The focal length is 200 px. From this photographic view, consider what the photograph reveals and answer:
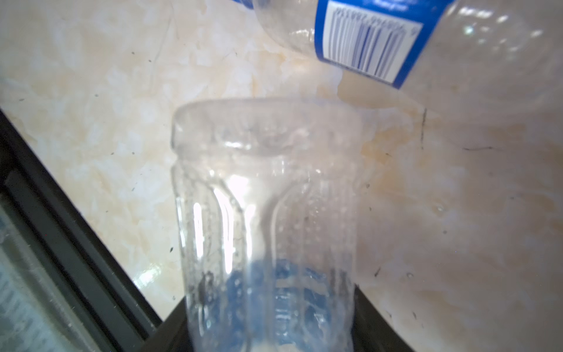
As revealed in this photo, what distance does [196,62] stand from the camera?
0.142 m

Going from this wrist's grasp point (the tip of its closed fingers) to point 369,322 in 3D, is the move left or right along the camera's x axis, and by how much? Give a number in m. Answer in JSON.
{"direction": "right", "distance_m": 0.031}

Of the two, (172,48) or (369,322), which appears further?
(172,48)

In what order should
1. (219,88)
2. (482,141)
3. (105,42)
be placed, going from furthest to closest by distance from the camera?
(105,42), (219,88), (482,141)

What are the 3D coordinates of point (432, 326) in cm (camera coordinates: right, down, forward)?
(9.1, 8.5, 11.2)

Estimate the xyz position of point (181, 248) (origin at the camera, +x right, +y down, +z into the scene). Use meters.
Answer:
(-0.067, 0.055, 0.145)

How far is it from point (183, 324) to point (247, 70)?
0.426 ft

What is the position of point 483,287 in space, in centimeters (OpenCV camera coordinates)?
(11.3, 6.1, 10.6)

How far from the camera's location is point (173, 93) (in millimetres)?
147

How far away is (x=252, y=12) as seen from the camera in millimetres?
132

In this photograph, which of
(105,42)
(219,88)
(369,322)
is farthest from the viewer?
(105,42)

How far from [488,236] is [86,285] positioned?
0.290 metres

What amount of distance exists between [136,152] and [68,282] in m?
0.132

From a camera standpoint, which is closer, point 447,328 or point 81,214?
point 447,328

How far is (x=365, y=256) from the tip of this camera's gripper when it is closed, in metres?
0.062

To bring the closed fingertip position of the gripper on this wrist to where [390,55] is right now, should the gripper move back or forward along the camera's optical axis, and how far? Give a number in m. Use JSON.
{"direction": "back", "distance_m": 0.024}

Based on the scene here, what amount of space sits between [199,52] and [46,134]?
0.548ft

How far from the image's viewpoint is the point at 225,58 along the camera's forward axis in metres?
0.137

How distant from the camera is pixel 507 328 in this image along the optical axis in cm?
10.4

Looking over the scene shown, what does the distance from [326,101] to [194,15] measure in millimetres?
112

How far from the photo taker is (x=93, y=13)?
16.3 centimetres

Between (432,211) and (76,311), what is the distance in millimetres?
284

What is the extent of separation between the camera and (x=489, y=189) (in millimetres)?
104

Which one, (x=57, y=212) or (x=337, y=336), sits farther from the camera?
(x=57, y=212)

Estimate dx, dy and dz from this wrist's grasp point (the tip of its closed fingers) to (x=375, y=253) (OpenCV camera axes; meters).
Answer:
(0.062, -0.003, 0.023)

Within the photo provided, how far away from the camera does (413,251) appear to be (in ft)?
0.370

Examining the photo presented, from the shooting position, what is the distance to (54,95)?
17.6 cm
